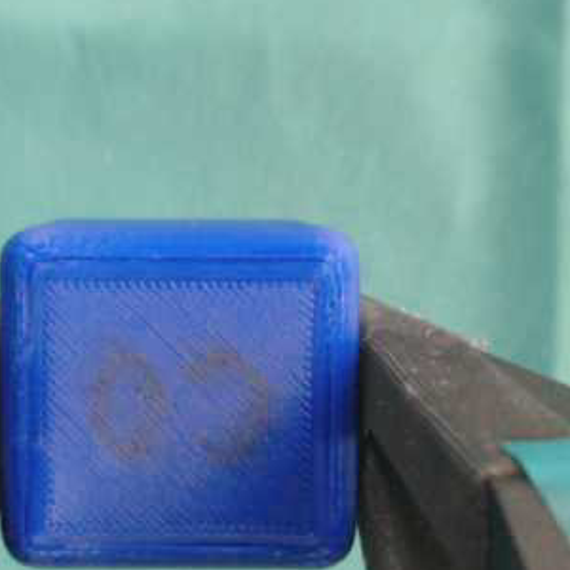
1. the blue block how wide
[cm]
3.9 cm
